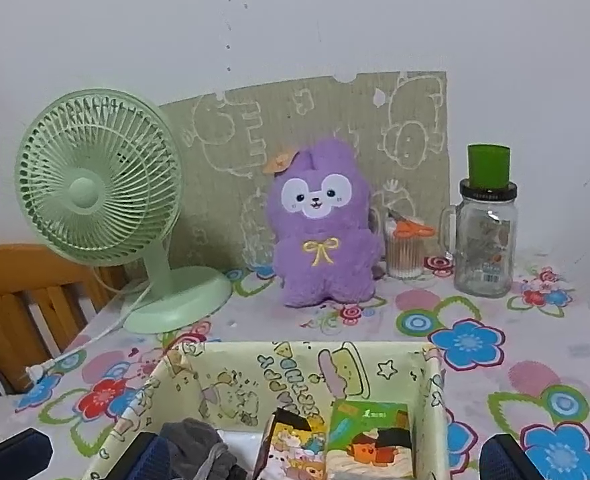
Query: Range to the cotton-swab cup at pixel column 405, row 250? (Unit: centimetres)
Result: 54.1cm.
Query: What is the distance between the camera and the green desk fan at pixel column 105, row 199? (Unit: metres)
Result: 0.418m.
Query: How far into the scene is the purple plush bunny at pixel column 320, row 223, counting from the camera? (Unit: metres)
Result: 0.508m.
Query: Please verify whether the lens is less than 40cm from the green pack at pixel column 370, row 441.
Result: Yes.
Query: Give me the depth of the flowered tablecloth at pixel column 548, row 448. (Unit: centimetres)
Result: 25.0cm.
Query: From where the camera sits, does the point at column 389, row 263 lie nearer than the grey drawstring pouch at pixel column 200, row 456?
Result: No.
